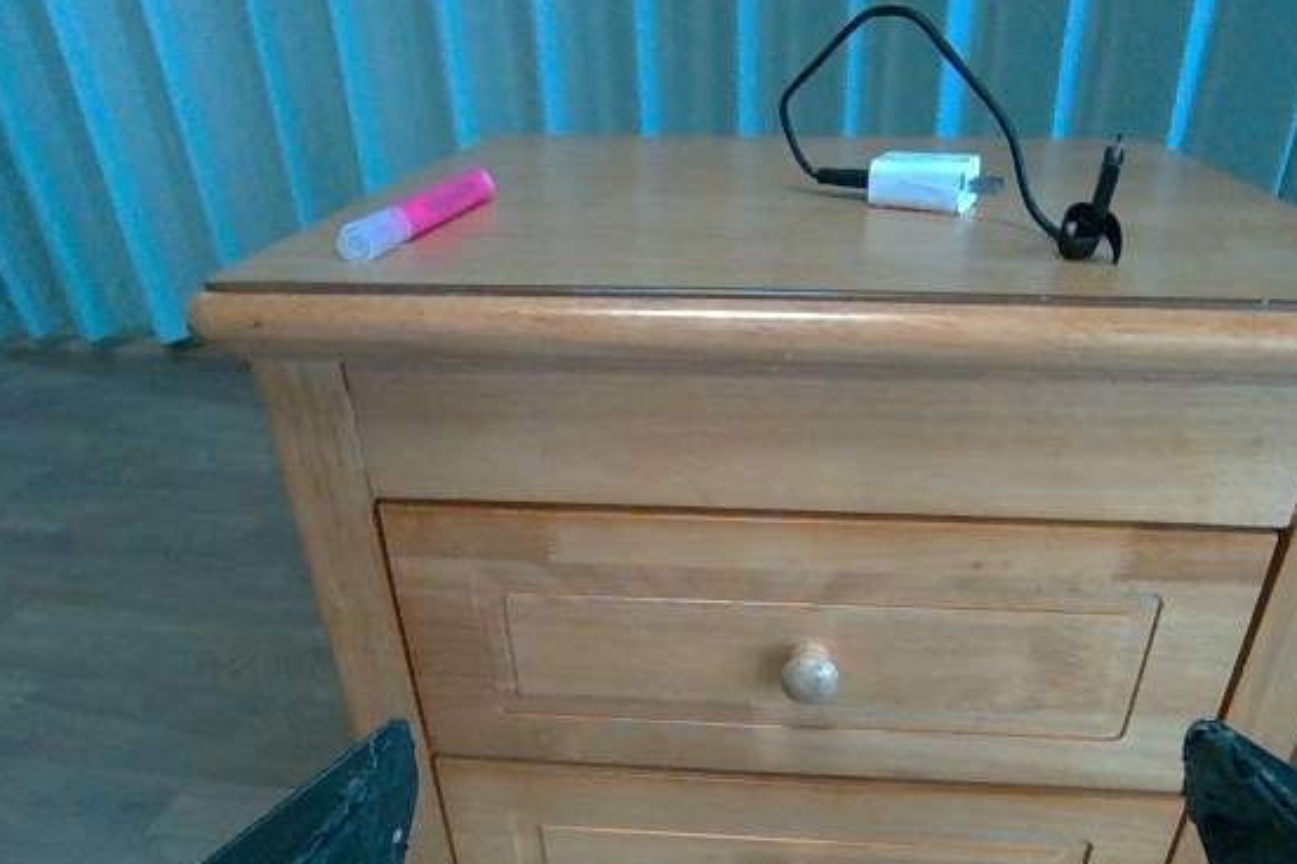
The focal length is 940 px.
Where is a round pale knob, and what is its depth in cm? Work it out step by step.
Location: (813, 674)
Opposite edges: (810, 643), (810, 702)
Span in the image = 702 − 643 = 59 px
Actual span ≈ 2.5 cm
Depth = focal length × actual span / span in the image = 940 × 2.5 / 59 = 39.8 cm
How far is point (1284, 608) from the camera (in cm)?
38.0
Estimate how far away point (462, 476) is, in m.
0.38
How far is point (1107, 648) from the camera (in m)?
0.40
